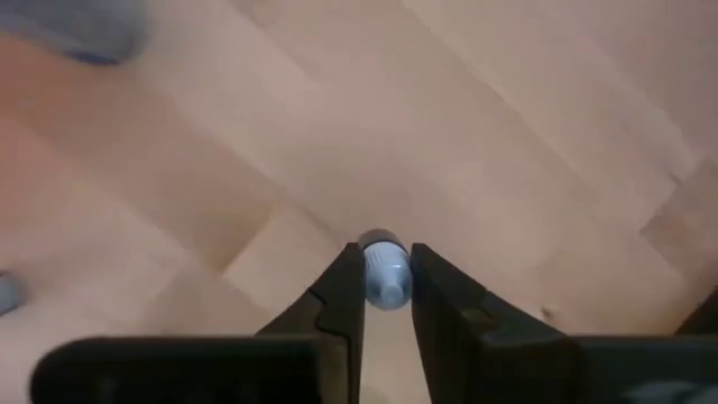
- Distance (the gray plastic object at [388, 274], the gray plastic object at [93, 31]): 154 millimeters.
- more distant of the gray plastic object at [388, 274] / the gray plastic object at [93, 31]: The gray plastic object at [93, 31].
